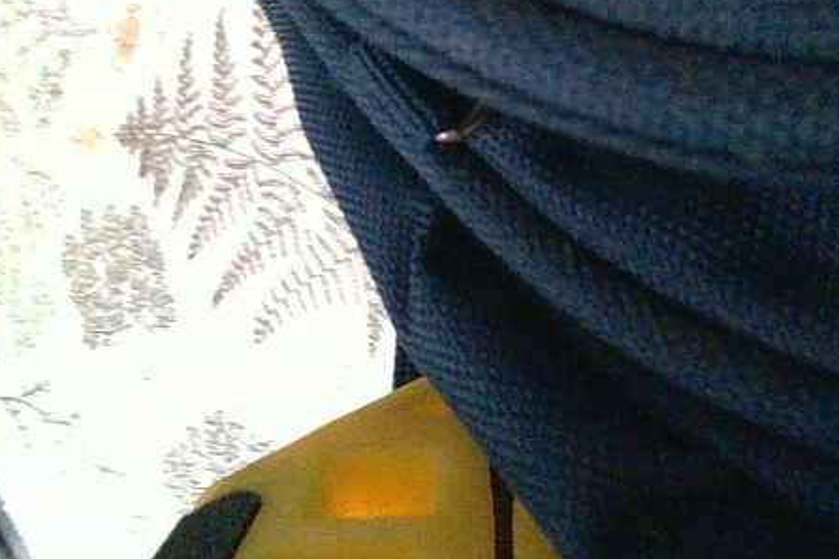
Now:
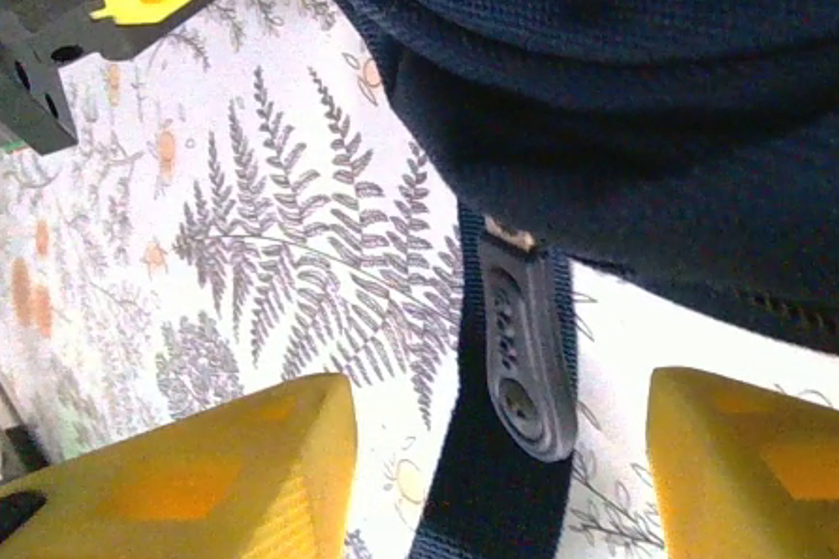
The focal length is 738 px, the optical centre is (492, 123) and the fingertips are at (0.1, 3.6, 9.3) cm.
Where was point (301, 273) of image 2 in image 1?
[265, 193]
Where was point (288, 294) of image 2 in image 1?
[245, 209]
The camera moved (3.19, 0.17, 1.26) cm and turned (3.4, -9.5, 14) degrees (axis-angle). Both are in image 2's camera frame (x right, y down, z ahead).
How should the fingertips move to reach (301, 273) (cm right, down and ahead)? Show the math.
Same point in image 1: (265, 193)
Lens distortion: small
With the camera's turn undone = (265, 193) rotated by (-3.4, 9.5, -14) degrees = (419, 271)
Shift in x = 419 - 301 = 118 px
Pixels from centre = 419 - 492 = -73 px
Depth = (focal length * move right - pixels from centre * move ahead) / shift = (738 * 3.19 - (-73) * 1.26) / 118 = (2354.22 - (-91.98)) / 118 = 2446.2 / 118 = 20.7 cm
Right of the camera = (x - centre x) * depth / focal length = (301 - 492) * 20.7 / 738 = -5.4 cm
Down from the camera = (y - centre y) * depth / focal length = (273 - 123) * 20.7 / 738 = 4.2 cm
From the fingertips = (right, down, depth) - fingertips = (-5.4, 4.2, 20.7) - (0.1, 3.6, 9.3) = (-5.5, 0.6, 11.4) cm
Between the fingers? no
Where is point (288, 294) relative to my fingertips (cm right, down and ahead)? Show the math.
Same point in image 1: (245, 209)
Lens distortion: small
With the camera's turn undone = (245, 209) rotated by (-3.4, 9.5, -14) degrees = (404, 291)
Shift in x = 404 - 288 = 116 px
Pixels from centre = 404 - 492 = -88 px
Depth = (focal length * move right - pixels from centre * move ahead) / shift = (738 * 3.19 - (-88) * 1.26) / 116 = (2354.22 - (-110.88)) / 116 = 2465.1 / 116 = 21.3 cm
Right of the camera = (x - centre x) * depth / focal length = (288 - 492) * 21.3 / 738 = -5.9 cm
Down from the camera = (y - centre y) * depth / focal length = (294 - 123) * 21.3 / 738 = 4.9 cm
From the fingertips = (right, down, depth) - fingertips = (-5.9, 4.9, 21.3) - (0.1, 3.6, 9.3) = (-6.0, 1.3, 12.0) cm
Between the fingers? no
